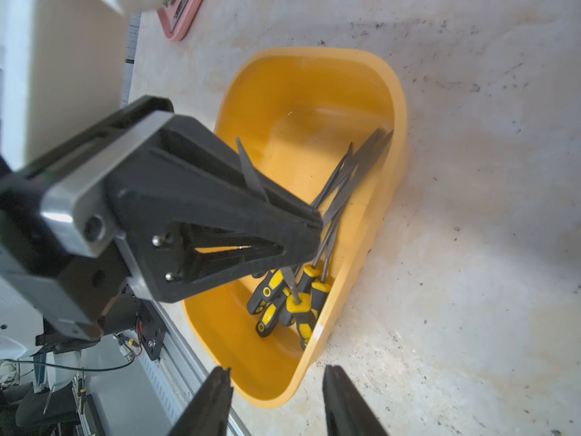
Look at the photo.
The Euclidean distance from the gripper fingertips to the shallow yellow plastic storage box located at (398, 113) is 125mm.
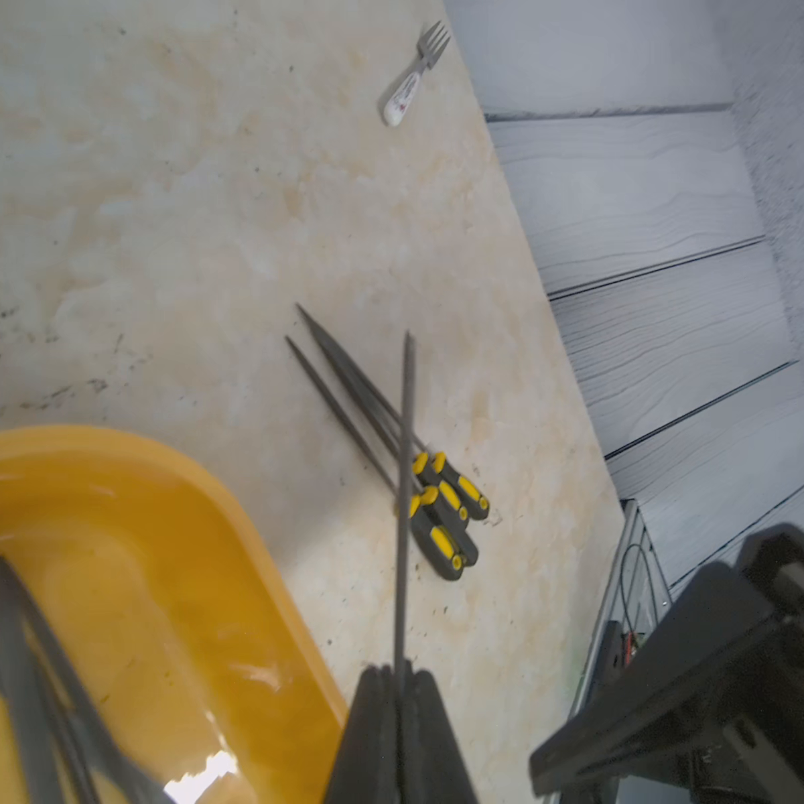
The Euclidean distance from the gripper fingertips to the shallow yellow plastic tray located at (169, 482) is 74mm.
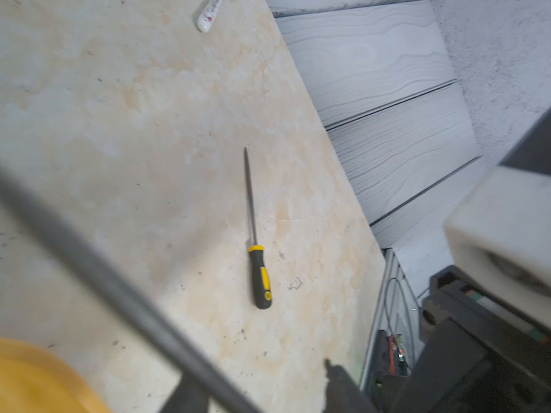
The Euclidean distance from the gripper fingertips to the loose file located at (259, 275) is 185mm.
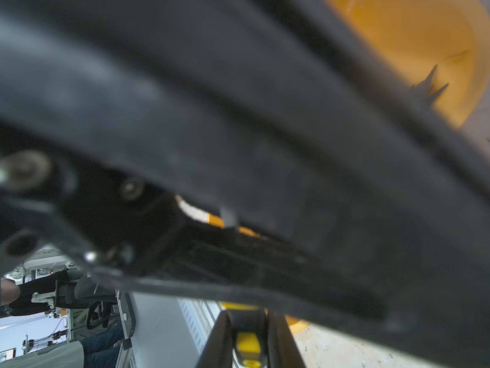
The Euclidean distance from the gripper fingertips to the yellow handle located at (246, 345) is 17mm.
